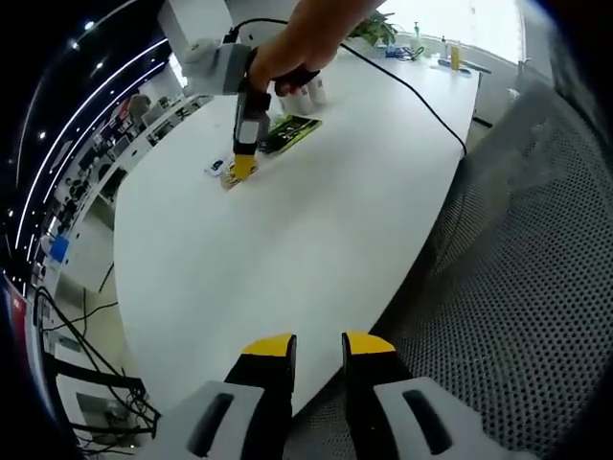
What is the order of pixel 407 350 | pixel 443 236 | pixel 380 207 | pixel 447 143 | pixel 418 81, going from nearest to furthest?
pixel 407 350, pixel 443 236, pixel 380 207, pixel 447 143, pixel 418 81

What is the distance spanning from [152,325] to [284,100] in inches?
17.27

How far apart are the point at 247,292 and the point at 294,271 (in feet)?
0.165

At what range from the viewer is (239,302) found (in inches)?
6.96

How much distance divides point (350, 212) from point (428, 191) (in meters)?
0.093

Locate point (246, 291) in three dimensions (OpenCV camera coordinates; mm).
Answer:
(-66, 48, 181)

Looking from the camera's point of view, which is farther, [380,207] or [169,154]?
[169,154]

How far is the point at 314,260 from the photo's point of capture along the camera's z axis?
18.3cm

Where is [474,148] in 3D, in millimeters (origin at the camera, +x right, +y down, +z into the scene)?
(239, -141, 209)

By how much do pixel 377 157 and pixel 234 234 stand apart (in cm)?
20.2

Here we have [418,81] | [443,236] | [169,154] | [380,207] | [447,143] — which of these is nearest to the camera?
[443,236]

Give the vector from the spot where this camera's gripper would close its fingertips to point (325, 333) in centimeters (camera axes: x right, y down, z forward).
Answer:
(1.0, 2.1, 2.4)

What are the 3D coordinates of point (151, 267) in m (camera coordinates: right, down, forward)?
(-0.252, 0.040, 0.234)

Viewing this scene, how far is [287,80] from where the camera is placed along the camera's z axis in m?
0.192

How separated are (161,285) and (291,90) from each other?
0.312m

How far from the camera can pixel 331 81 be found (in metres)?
0.458

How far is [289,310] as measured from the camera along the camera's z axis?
0.163 m

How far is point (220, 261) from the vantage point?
0.207m

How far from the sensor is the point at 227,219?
239 mm

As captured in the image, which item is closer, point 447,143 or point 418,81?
point 447,143

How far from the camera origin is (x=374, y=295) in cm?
15.5

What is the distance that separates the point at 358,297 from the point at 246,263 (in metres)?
0.116

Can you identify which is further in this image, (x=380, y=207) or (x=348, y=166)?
(x=348, y=166)

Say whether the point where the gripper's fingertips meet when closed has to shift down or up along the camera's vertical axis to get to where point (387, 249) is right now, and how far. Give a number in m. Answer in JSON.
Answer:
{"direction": "up", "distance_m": 0.043}

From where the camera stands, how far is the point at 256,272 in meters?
0.190

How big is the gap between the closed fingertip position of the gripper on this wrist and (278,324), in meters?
0.049

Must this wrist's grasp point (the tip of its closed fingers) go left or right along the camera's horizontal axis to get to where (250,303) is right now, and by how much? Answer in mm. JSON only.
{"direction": "left", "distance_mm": 58}
